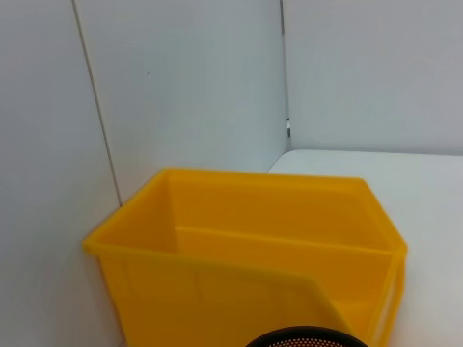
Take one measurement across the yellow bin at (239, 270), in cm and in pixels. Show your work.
Real size ≈ 24.4 cm
Edges: (101, 265), (402, 281)
Apparent size = √((402 - 101)² + (281 - 265)²) = 301 px
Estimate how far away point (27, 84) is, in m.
0.397
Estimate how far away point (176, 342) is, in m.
0.478
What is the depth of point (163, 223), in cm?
54.8
